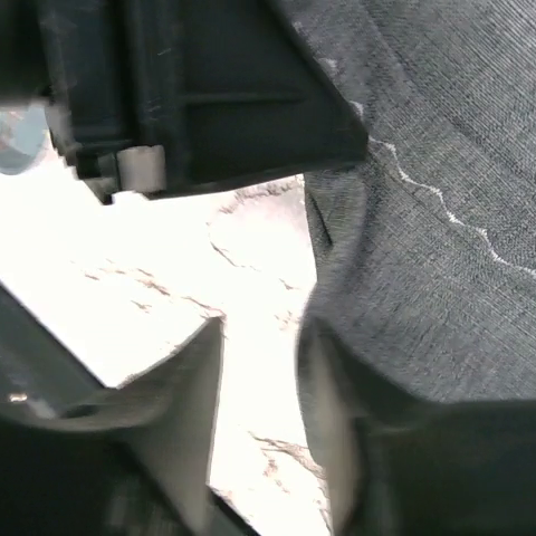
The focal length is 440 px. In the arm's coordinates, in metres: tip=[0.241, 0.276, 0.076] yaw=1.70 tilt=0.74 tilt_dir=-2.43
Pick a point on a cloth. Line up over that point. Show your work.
Cloth: at (476, 251)
Where the gripper would land: (326, 284)
Gap right in the picture: about 0.060 m
Gap up in the picture: about 0.020 m
Picture right, in the arm's axes = (cos(yaw), sin(yaw)) = (cos(1.70), sin(1.70)) = (-0.129, 0.992)
Picture up, in the arm's axes = (-sin(yaw), cos(yaw)) = (-0.992, -0.129)
Move = gap right * picture right + gap up * picture up = 0.060 * (-0.129, 0.992) + 0.020 * (-0.992, -0.129) = (-0.028, 0.057) m
Goal = tip + move = (0.241, 0.276) + (-0.028, 0.057) = (0.213, 0.333) m
Length of the move = sqrt((-0.028)^2 + 0.057^2) = 0.064 m
Lined up before moving (within 0.02 m)? 0.064 >= 0.02, so no
